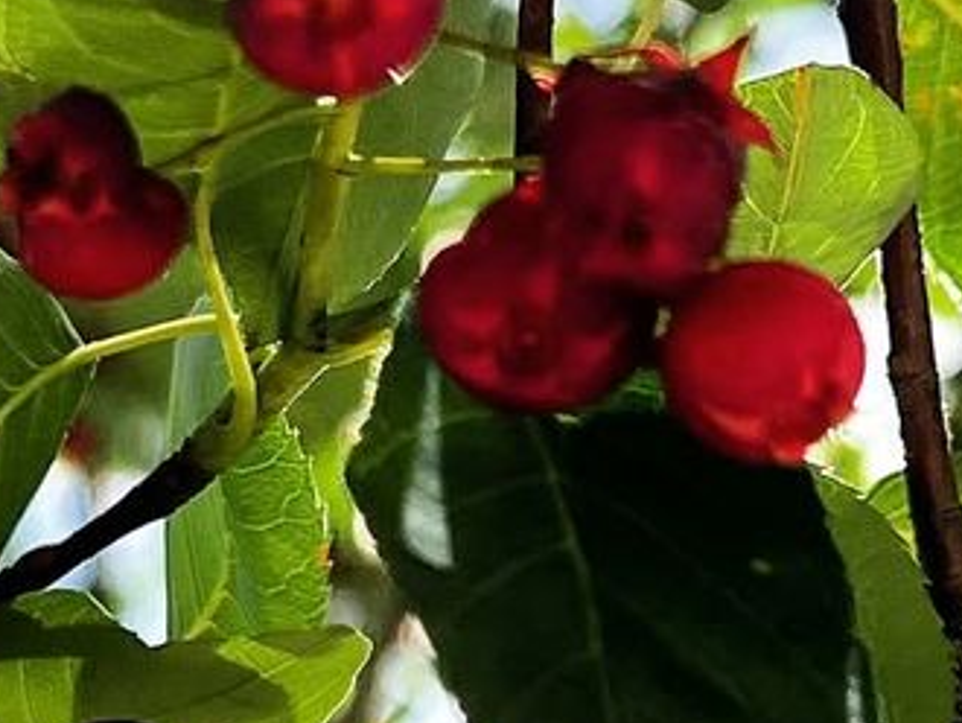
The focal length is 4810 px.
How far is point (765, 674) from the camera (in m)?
0.207
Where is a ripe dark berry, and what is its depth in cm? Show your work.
Location: (648, 167)
Endpoints: (622, 284), (677, 56)
Apparent size = √((677 − 622)² + (284 − 56)²) = 235 px
Physical size ≈ 1.0 cm
Depth = focal length × physical size ÷ apparent size = 4810 × 1.0 ÷ 235 = 20.5 cm
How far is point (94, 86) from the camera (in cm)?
22.3
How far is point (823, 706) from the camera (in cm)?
20.6
